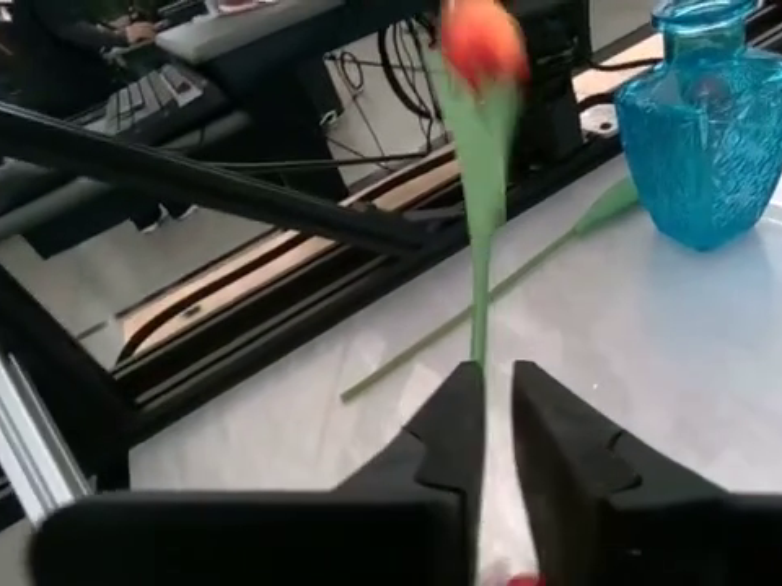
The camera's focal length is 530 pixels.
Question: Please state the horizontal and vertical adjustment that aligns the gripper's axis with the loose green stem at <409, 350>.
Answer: 3.4 centimetres left and 8.4 centimetres down.

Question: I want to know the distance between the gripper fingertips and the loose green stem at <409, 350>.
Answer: About 20.5 centimetres.

